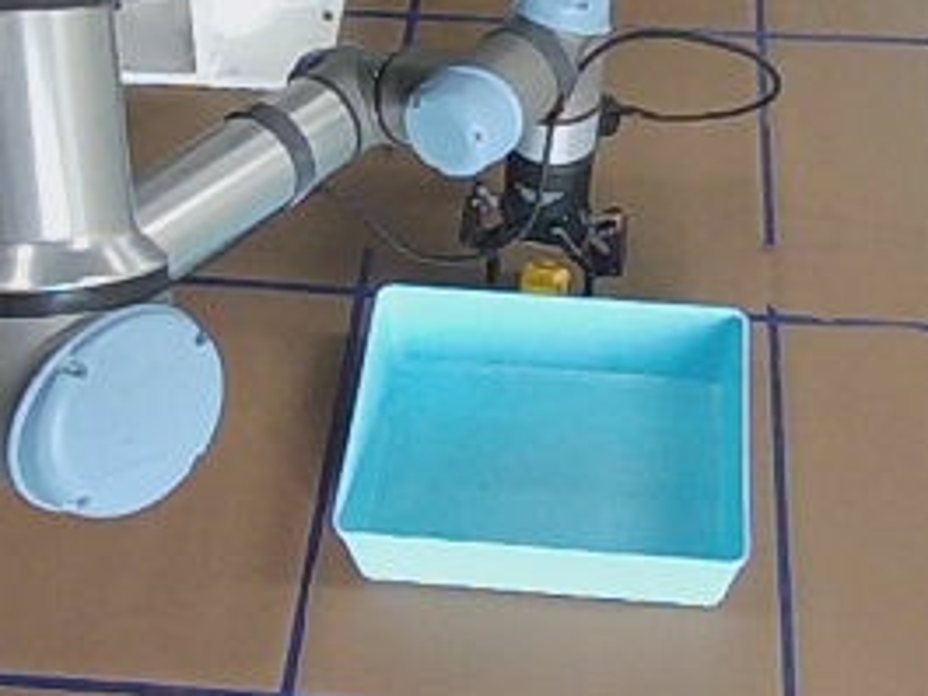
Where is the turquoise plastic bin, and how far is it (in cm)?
(565, 445), 114.9 cm
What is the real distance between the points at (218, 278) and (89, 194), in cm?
61.2
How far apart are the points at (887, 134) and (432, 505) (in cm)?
64.7
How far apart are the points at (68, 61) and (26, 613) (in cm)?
59.2
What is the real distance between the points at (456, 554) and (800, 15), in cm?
79.8
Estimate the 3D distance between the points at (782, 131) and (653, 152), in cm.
14.5
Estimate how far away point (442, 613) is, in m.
1.064
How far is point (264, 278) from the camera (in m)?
1.263
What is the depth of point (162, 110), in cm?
139.5
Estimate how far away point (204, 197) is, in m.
0.885
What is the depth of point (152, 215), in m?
0.858
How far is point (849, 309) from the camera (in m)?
1.244
